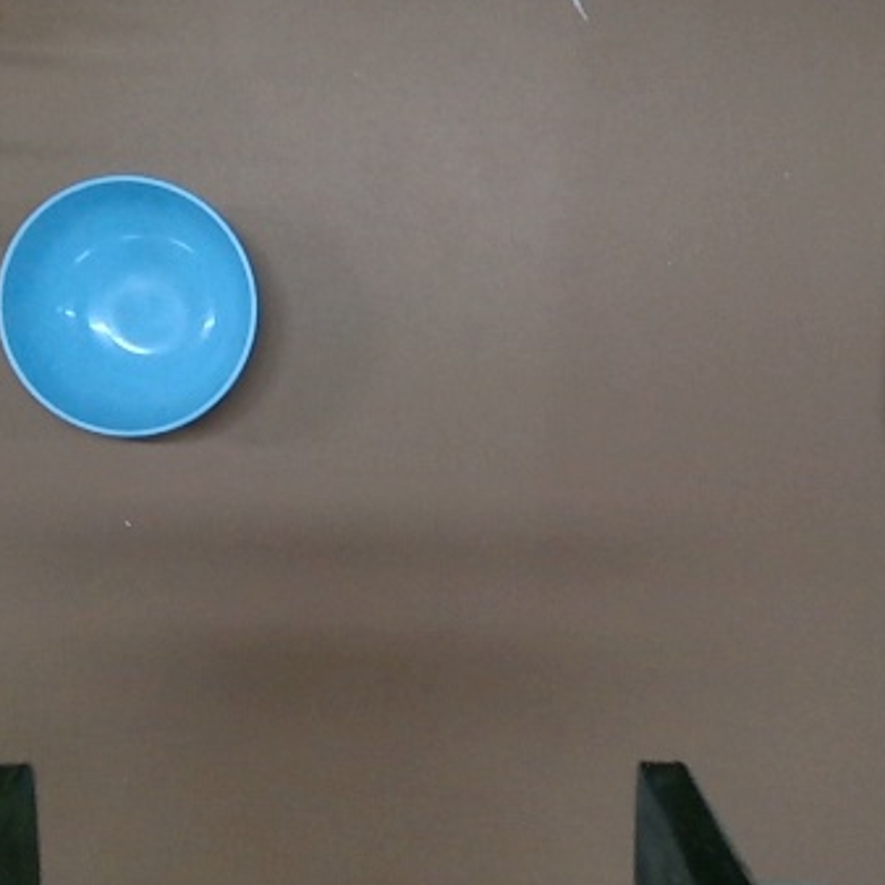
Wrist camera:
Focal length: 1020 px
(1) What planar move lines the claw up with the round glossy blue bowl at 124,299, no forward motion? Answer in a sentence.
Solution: For the TCP to aim directly at the round glossy blue bowl at 124,299, the required in-plane correction is 15 centimetres left and 8 centimetres up.
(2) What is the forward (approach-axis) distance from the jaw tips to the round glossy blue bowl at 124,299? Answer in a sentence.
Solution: The forward distance from the fingertips along the tool axis to the round glossy blue bowl at 124,299 is 41 centimetres.
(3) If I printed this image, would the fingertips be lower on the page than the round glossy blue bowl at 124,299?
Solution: Yes.
